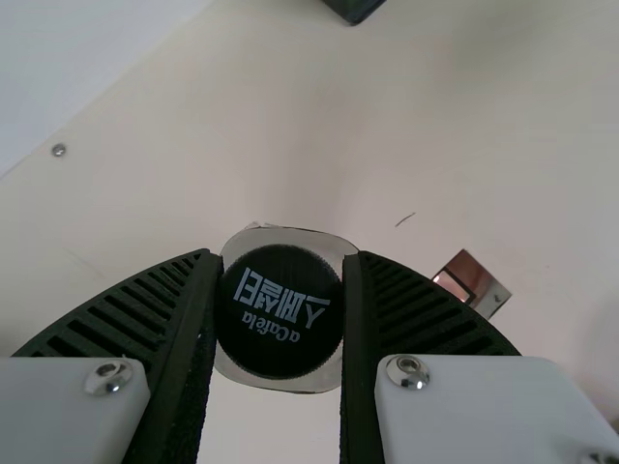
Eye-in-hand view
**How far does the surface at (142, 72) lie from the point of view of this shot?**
40 cm

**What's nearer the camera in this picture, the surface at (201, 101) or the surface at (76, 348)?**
The surface at (76, 348)

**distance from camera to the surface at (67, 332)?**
8 cm

